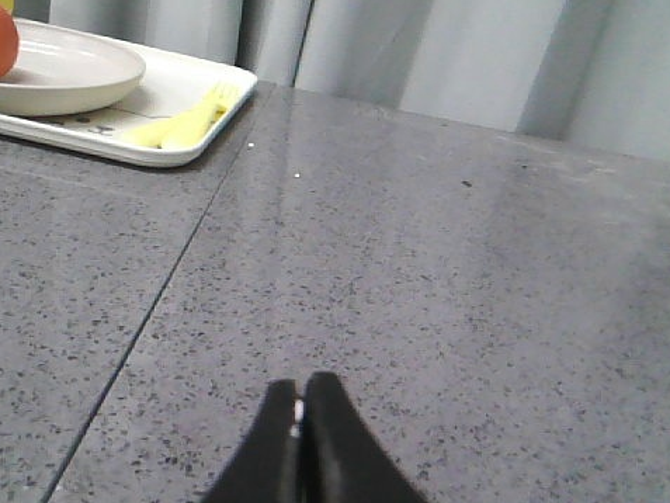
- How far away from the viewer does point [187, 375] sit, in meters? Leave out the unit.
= 0.25
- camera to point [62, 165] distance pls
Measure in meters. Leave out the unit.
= 0.40
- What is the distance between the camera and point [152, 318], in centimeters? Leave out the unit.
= 28
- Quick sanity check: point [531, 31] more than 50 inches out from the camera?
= No
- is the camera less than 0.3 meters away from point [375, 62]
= No
